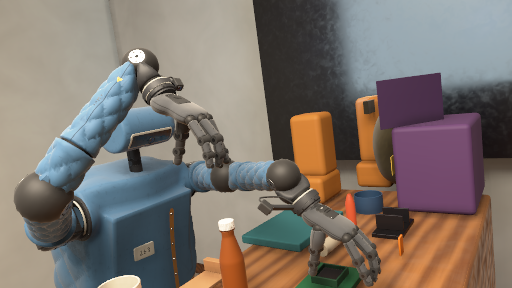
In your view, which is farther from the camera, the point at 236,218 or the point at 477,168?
the point at 236,218

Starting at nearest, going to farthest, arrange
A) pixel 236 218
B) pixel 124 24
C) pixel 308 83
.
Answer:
pixel 308 83, pixel 236 218, pixel 124 24

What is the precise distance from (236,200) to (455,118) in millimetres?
1626

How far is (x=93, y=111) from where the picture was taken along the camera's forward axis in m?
0.674

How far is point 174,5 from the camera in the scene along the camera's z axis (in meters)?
2.568

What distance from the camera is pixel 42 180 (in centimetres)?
64.2

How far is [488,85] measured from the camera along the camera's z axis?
1.493 m

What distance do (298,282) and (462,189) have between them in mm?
582

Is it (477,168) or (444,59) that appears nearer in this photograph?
(477,168)

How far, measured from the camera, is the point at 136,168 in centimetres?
111.3

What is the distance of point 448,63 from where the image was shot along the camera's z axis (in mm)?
1559

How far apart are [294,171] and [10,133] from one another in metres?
2.267

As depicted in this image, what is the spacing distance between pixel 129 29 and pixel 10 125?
107.3 cm

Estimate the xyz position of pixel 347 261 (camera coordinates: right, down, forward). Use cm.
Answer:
(22.2, 28.5, 91.9)

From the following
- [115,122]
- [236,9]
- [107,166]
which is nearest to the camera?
[115,122]

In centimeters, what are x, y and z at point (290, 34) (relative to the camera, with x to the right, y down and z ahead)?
(17.7, -56.2, 194.5)

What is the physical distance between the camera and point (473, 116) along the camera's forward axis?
1202 mm

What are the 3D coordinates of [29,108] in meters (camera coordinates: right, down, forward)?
(-1.469, -0.230, 2.459)

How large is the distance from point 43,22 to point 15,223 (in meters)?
1.328

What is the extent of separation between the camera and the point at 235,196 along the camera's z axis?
2.560 m

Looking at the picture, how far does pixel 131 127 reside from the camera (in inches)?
39.54

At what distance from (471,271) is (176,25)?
231.0 cm
